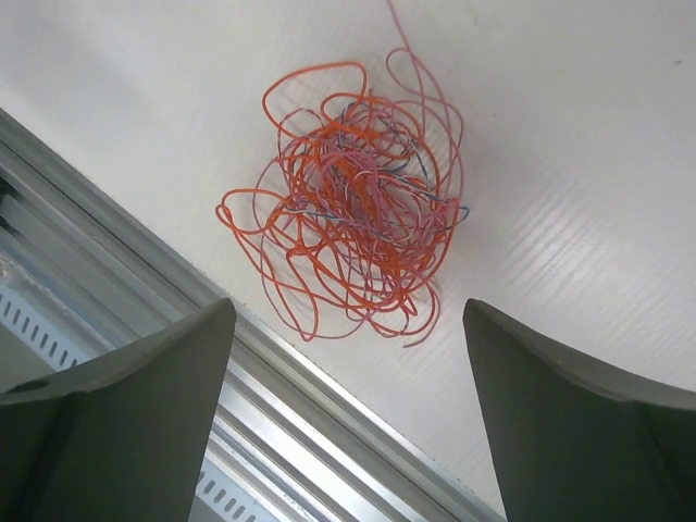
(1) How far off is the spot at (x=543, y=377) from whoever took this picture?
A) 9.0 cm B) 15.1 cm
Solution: A
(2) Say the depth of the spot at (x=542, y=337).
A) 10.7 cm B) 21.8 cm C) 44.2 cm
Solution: A
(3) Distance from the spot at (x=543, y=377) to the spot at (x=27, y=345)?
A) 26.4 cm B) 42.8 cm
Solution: B
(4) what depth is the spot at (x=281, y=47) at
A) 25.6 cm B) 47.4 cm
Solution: A
